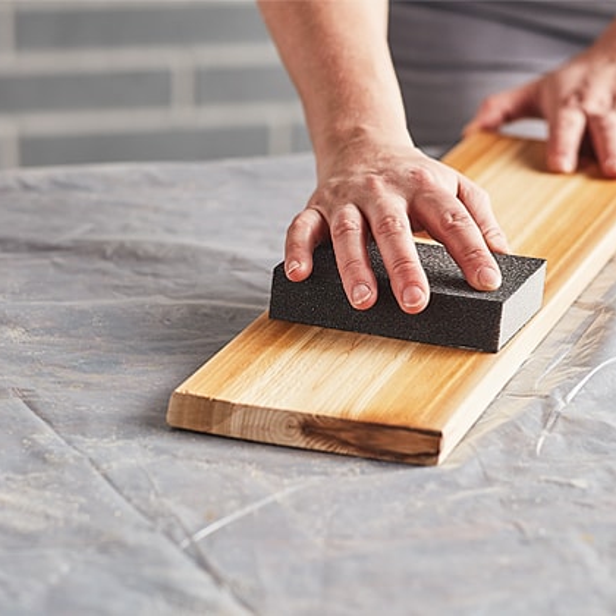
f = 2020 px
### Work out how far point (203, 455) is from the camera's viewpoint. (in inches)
Somewhere near 34.0 inches.

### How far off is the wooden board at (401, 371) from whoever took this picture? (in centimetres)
Approximately 91.6 centimetres.

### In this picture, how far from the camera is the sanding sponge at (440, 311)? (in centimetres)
I'd say 93.9 centimetres.

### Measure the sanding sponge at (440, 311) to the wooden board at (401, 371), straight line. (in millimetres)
It's about 41 millimetres.

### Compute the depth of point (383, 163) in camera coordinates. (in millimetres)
About 1032 millimetres from the camera.

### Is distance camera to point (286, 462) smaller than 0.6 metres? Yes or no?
No.

